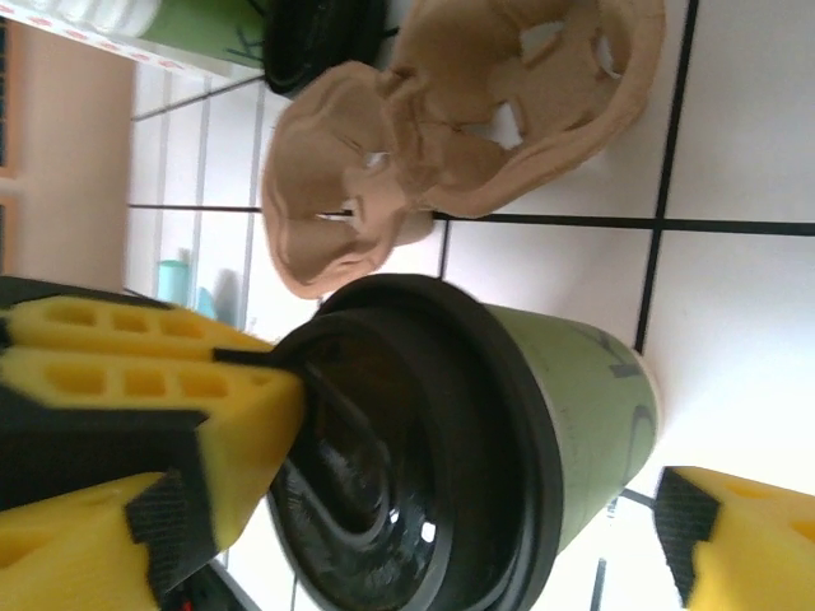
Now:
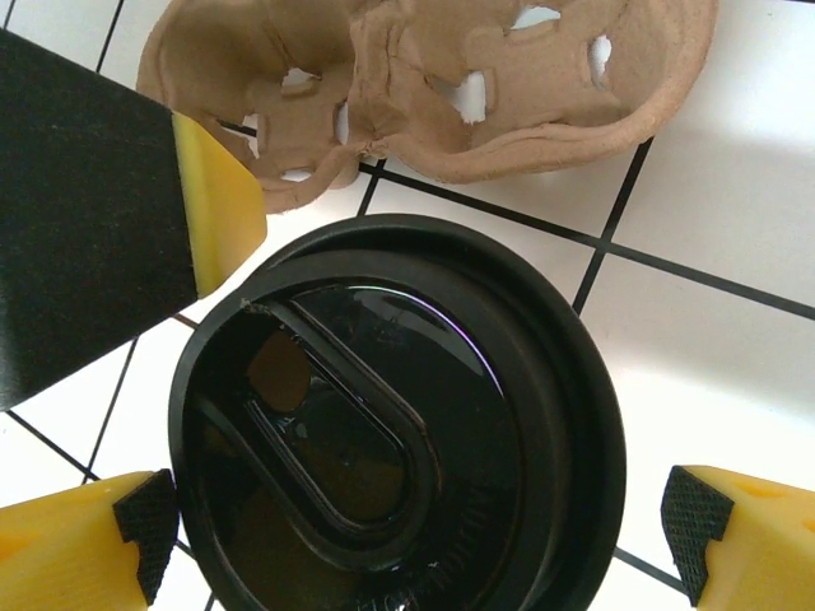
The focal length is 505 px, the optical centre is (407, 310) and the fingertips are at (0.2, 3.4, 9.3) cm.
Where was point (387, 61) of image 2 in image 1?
[416, 129]
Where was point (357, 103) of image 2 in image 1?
[398, 172]
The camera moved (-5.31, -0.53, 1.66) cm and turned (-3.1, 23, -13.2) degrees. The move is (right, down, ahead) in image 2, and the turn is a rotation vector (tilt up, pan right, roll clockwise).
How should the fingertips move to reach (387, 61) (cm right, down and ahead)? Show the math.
Same point in image 1: (416, 129)
Lens distortion: small
Without the rotation = (416, 129) rotated by (3.1, -23, 13.2) degrees = (253, 68)
Parallax in x = 253 - 387 = -134 px
Pixels from centre = 253 - 407 = -154 px
Depth = (focal length * move right - pixels from centre * move ahead) / parallax = (505 * (-5.31) - (-154) * 1.66) / (-134) = (-2681.55 - (-255.64)) / (-134) = -2425.91 / (-134) = 18.1 cm
Right of the camera = (x - centre x) * depth / focal length = (387 - 407) * 18.1 / 505 = -0.7 cm
Down from the camera = (y - centre y) * depth / focal length = (61 - 310) * 18.1 / 505 = -8.9 cm
From the fingertips = (right, down, depth) - fingertips = (-0.7, -8.9, 18.1) - (0.2, 3.4, 9.3) = (-0.9, -12.3, 8.8) cm
Between the fingers? no
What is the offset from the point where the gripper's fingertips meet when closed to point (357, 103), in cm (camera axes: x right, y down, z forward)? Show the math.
Same point in image 1: (398, 172)
Lens distortion: small
Without the rotation = (398, 172) rotated by (3.1, -23, 13.2) degrees = (222, 106)
Parallax in x = 222 - 357 = -135 px
Pixels from centre = 222 - 407 = -185 px
Depth = (focal length * move right - pixels from centre * move ahead) / parallax = (505 * (-5.31) - (-185) * 1.66) / (-135) = (-2681.55 - (-307.1)) / (-135) = -2374.45 / (-135) = 17.6 cm
Right of the camera = (x - centre x) * depth / focal length = (357 - 407) * 17.6 / 505 = -1.7 cm
Down from the camera = (y - centre y) * depth / focal length = (103 - 310) * 17.6 / 505 = -7.2 cm
From the fingertips = (right, down, depth) - fingertips = (-1.7, -7.2, 17.6) - (0.2, 3.4, 9.3) = (-1.9, -10.6, 8.3) cm
Between the fingers? no
